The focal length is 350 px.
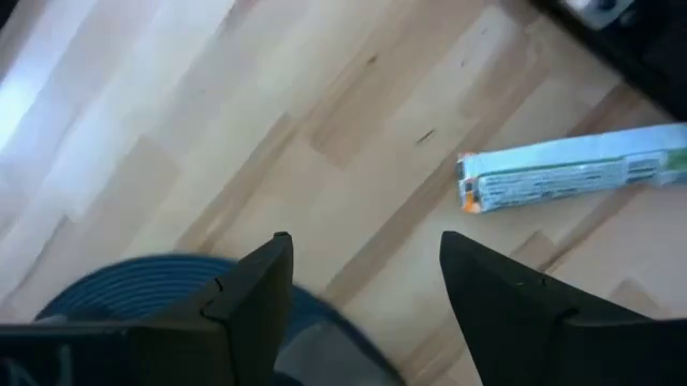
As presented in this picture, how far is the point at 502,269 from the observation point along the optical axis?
79 mm

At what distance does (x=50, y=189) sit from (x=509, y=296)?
0.339 metres

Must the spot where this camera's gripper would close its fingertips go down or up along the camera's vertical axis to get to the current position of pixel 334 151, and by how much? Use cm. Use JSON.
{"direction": "up", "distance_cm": 4.5}

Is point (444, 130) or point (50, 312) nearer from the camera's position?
point (444, 130)

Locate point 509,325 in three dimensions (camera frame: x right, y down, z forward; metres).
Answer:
(0.035, 0.028, 0.072)

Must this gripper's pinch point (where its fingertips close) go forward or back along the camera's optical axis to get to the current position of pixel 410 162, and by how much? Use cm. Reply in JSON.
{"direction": "forward", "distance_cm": 11.8}

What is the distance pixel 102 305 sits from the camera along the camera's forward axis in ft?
0.910

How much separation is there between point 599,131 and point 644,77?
0.111 feet

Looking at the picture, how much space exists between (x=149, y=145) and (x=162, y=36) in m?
0.078

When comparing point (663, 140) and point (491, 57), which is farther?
point (491, 57)

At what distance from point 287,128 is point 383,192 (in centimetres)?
7.8

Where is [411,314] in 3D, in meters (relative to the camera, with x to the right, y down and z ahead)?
(0.048, 0.085, 0.238)

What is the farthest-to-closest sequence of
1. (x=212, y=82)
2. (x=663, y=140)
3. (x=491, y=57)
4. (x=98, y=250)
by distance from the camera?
(x=98, y=250) → (x=212, y=82) → (x=491, y=57) → (x=663, y=140)

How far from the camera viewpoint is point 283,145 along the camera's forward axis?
24.0cm

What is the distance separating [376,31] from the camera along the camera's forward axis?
0.221 m

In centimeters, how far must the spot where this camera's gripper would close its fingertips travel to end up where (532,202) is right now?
13.3

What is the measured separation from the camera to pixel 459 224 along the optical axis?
0.742 feet

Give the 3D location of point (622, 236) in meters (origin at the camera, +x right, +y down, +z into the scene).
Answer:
(0.170, 0.028, 0.210)

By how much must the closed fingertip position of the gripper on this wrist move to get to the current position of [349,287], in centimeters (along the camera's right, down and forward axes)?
(-0.5, 4.9, 13.4)

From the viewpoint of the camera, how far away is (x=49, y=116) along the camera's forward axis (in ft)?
0.886

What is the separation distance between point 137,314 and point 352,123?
0.224m

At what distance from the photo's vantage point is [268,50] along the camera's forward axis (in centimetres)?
23.4

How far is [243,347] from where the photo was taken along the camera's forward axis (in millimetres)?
63

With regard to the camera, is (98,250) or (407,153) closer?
(407,153)

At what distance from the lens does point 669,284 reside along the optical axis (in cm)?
20.9

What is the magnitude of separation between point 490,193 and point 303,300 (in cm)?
14.3

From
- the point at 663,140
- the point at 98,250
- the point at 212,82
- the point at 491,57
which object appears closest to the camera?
the point at 663,140
